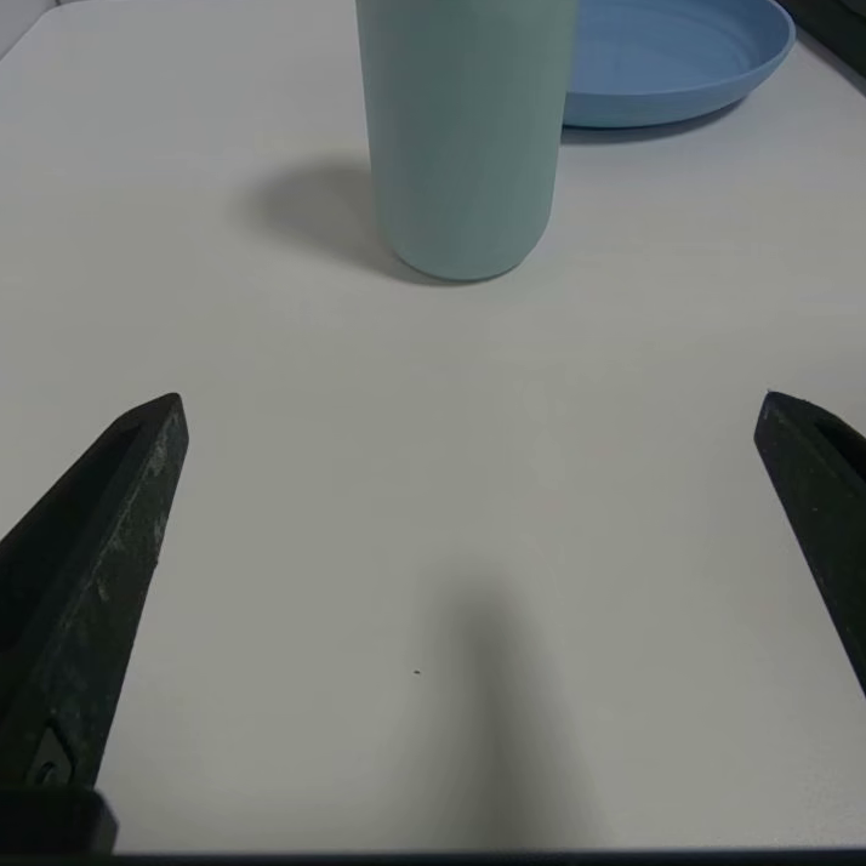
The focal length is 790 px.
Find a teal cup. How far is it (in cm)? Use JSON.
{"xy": [466, 51], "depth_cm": 22.7}
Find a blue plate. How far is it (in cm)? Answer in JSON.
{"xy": [677, 55], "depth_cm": 42.7}
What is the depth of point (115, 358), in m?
0.27
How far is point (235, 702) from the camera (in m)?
0.18
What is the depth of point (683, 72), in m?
0.41
